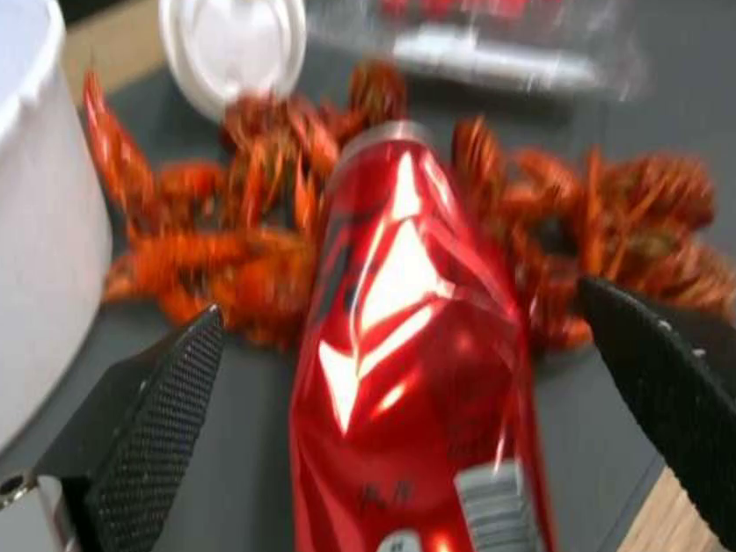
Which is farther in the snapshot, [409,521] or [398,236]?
[398,236]

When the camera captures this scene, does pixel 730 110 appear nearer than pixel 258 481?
No

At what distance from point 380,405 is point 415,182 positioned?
0.210ft

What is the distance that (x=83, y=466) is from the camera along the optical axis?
0.222ft

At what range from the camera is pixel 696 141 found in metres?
0.262

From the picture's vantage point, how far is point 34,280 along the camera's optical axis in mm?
169

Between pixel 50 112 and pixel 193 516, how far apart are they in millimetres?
130

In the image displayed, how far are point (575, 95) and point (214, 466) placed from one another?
28.1 centimetres

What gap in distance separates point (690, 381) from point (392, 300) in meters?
0.076

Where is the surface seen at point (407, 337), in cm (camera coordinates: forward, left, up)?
(12.8, -1.2, -1.4)

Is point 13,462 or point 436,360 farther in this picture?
point 13,462

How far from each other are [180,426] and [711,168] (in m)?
0.295

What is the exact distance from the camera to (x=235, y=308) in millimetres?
191

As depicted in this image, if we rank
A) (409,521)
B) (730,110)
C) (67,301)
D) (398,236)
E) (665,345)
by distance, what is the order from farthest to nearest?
(730,110)
(67,301)
(398,236)
(409,521)
(665,345)

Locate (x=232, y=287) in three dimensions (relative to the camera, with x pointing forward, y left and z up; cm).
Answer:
(19.3, 6.1, -0.4)

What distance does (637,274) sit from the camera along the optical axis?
18.2 centimetres

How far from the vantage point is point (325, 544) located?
0.115 meters

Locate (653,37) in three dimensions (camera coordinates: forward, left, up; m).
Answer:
(0.331, -0.223, 0.140)

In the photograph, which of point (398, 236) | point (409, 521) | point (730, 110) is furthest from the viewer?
point (730, 110)

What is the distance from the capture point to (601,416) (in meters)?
0.164

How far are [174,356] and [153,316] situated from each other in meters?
0.135

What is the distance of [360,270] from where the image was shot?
14.0 cm

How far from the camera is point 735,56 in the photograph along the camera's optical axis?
0.308 meters
